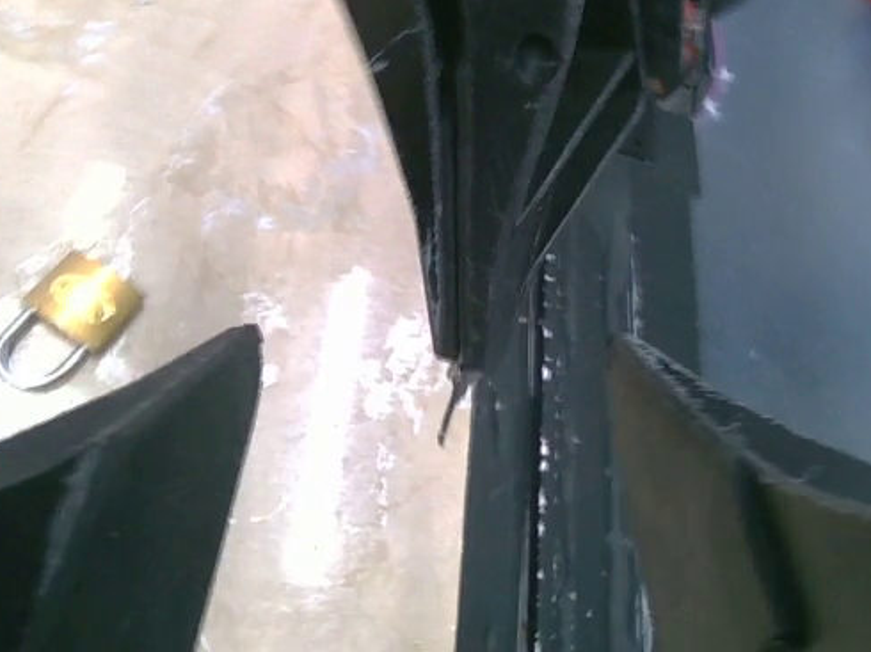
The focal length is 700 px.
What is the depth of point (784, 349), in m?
0.473
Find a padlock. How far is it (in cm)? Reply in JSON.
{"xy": [84, 297], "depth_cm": 29.1}
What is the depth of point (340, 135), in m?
0.392
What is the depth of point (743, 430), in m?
0.091
